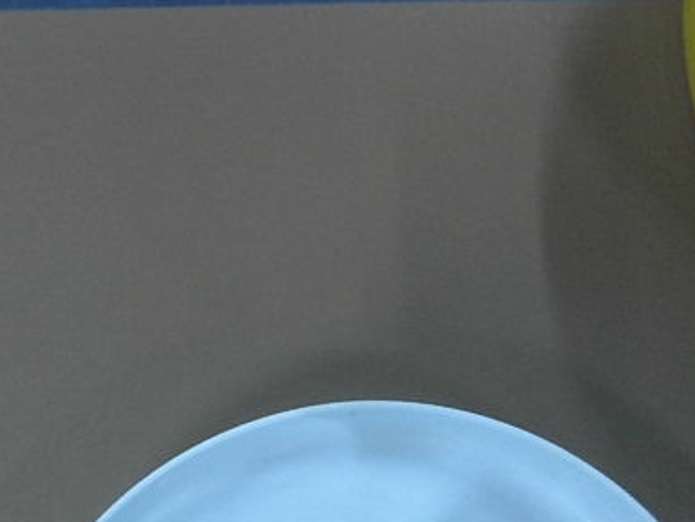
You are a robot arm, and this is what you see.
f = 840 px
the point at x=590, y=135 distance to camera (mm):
231
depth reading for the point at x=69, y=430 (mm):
218
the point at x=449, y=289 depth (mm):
227
